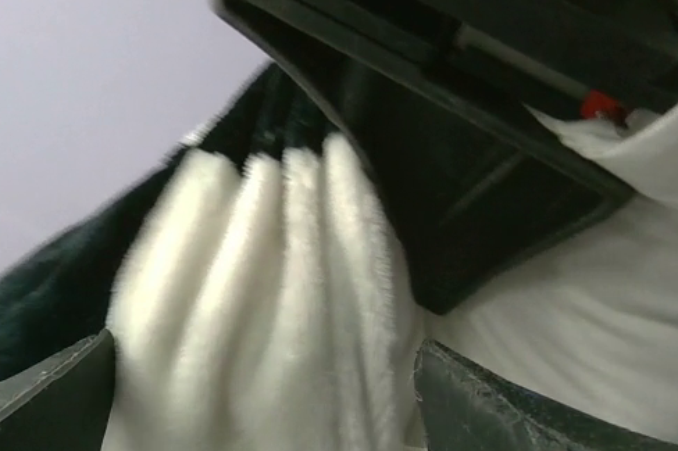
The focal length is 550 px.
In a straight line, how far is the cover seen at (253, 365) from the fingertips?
approx. 0.3 inches

